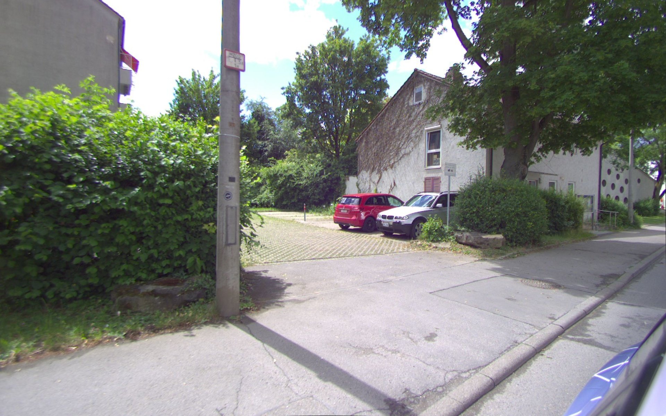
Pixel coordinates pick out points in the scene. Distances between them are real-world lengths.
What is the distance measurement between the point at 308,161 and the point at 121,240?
25267 millimetres

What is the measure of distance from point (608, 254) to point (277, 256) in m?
8.91

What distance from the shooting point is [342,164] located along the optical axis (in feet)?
91.7

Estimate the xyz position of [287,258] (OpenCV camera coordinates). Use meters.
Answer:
(-0.94, 1.20, 7.81)

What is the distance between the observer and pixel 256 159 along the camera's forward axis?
39100 mm

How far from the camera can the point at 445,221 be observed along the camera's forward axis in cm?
1254

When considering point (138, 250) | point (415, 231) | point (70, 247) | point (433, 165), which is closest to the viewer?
point (70, 247)

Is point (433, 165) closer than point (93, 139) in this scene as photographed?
No

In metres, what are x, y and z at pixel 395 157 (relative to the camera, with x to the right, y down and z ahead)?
(4.22, -2.86, 21.80)

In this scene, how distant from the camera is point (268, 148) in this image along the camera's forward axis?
122 ft

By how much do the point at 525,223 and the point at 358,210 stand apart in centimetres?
583

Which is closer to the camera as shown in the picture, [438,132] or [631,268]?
[631,268]

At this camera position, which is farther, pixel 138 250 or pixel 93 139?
pixel 138 250

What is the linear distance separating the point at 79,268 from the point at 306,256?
15.6 feet

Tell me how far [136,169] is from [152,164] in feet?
0.64

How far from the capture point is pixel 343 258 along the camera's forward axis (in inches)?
317

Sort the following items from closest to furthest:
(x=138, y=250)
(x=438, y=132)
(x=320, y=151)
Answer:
(x=138, y=250) < (x=438, y=132) < (x=320, y=151)

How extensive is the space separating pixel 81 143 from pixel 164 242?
1.52 m

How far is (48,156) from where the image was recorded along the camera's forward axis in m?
4.00

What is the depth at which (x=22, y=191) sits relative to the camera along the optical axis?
383 centimetres

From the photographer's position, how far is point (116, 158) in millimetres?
4227

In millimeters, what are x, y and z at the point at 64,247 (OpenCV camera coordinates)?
(-2998, 474, 3906)

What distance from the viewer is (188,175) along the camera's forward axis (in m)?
4.69
